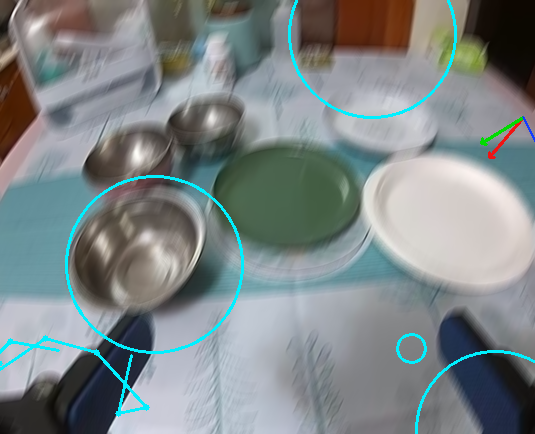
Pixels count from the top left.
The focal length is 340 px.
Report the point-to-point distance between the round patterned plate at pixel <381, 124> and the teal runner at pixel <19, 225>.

The distance from the round patterned plate at pixel <381, 124> to the teal runner at pixel <19, 225> is 23.2 inches.

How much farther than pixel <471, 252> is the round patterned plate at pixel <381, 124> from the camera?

Subtracting the depth of pixel <471, 252> from that of the round patterned plate at pixel <381, 124> gives 6.6 inches.

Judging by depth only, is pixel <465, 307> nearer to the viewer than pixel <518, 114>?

yes

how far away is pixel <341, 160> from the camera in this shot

The camera is separated from pixel <341, 160> by 16.8 inches.

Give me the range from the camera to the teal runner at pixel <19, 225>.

The camera sees the teal runner at pixel <19, 225> at a depth of 16.5 inches.

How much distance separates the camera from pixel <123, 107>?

Pixel <123, 107> is at a depth of 23.6 inches.

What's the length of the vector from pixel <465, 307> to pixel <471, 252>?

The distance of pixel <465, 307> from pixel <471, 252> is about 2.9 inches.

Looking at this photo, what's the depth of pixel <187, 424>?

From the look of it, pixel <187, 424> is 9.7 inches from the camera.

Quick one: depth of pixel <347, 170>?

The depth of pixel <347, 170> is 16.4 inches.

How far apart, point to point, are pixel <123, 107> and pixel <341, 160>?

The direct distance between pixel <123, 107> and pixel <341, 160> works out to 17.4 inches.

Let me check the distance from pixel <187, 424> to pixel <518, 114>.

Pixel <518, 114> lies at a distance from pixel <187, 424> of about 30.4 inches.

